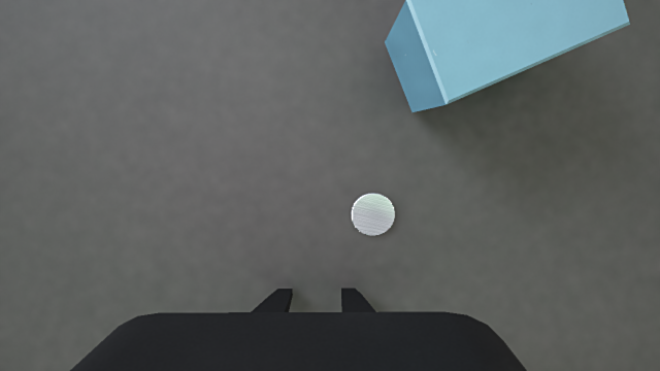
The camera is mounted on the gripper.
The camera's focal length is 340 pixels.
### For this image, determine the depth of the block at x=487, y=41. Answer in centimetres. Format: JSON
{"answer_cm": 10}

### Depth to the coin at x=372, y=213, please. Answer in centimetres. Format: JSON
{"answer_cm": 16}

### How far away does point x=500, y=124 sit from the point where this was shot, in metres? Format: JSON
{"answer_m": 0.15}

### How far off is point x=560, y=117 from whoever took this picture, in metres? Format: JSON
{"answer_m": 0.15}

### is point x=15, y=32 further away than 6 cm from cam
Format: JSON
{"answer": true}

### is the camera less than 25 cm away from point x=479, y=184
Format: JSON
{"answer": true}

